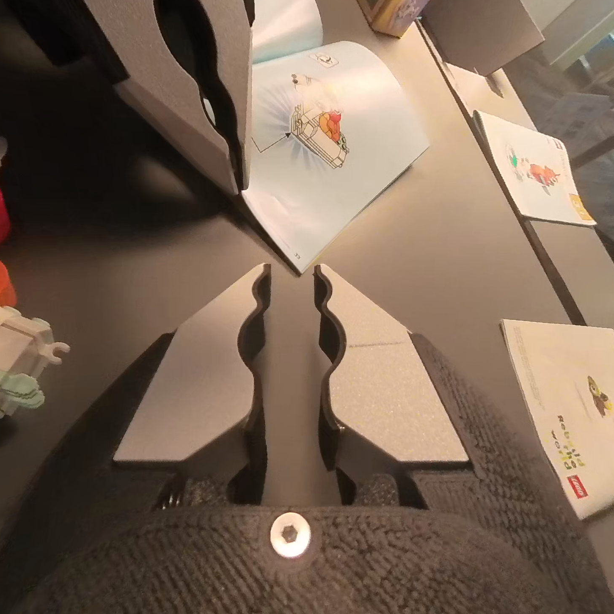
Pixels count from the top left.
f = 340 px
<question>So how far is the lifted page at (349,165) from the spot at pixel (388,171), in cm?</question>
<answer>3.8</answer>
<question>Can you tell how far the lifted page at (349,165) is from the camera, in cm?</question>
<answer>21.8</answer>
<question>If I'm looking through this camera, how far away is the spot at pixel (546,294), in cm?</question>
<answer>30.8</answer>
